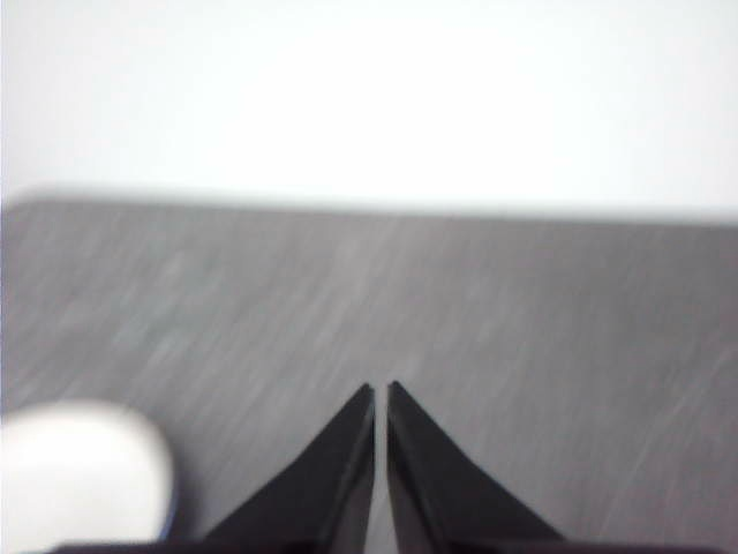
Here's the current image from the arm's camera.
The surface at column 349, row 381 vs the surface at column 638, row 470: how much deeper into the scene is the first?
Close to 96 millimeters.

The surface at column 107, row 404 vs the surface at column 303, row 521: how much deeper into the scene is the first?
Close to 394 millimeters.

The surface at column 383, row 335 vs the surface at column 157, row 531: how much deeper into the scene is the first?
Close to 193 millimeters.

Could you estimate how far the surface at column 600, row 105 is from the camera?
Roughly 633 millimeters from the viewpoint.

